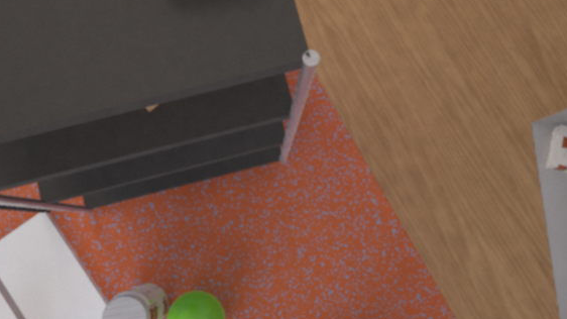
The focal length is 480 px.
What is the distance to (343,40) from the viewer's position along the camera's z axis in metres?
1.67

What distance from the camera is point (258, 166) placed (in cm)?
75.8

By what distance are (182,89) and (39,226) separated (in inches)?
21.10

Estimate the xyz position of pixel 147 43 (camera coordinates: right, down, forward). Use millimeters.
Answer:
(-88, -75, 310)

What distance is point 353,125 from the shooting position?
162.5 cm

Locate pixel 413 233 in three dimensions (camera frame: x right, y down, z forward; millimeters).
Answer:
(421, 240, 1580)

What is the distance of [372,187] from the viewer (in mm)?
766

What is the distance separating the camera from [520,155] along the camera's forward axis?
1.63 metres

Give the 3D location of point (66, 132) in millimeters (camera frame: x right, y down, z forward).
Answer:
(-205, -25, 446)

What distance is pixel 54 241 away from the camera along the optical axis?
2.356 feet

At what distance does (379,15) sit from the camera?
5.532 ft

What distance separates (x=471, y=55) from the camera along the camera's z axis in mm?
1679

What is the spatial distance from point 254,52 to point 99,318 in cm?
55.9

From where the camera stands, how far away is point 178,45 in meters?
0.31
